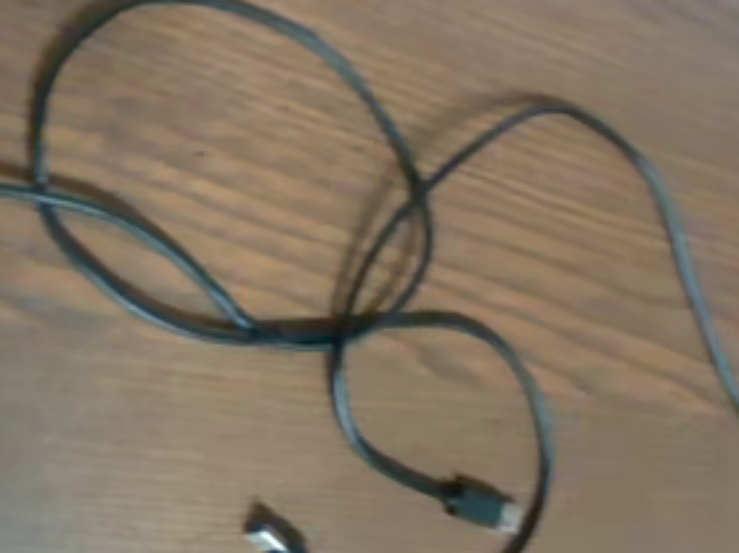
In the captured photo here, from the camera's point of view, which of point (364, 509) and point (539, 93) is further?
point (539, 93)

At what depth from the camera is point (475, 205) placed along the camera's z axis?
39.6 cm

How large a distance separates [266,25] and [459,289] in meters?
0.140

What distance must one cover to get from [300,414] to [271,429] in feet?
0.047

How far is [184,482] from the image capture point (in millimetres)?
313

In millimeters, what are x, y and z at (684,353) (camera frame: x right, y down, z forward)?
(158, 40, 474)

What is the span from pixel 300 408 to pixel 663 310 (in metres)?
0.214

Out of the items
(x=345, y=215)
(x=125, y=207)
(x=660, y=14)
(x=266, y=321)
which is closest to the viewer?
(x=125, y=207)

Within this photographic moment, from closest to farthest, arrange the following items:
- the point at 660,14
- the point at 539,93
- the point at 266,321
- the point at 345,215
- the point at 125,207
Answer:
1. the point at 125,207
2. the point at 266,321
3. the point at 345,215
4. the point at 539,93
5. the point at 660,14

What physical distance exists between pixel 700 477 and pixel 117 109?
356 millimetres

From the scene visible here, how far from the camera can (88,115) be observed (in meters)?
0.296

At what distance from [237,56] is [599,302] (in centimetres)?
21.6

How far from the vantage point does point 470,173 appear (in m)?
0.395

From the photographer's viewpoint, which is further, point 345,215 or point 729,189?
point 729,189

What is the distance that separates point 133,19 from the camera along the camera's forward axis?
306 millimetres

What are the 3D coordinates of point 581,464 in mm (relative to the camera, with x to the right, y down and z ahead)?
(99, 90, 432)

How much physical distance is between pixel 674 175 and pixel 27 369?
33.8 centimetres

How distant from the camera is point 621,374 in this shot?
448mm

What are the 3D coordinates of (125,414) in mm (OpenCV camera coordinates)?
(-88, 50, 301)

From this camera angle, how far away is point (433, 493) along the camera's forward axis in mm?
376

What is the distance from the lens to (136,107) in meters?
0.306

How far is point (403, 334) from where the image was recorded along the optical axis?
37.3 centimetres

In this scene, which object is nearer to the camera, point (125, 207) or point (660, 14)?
point (125, 207)
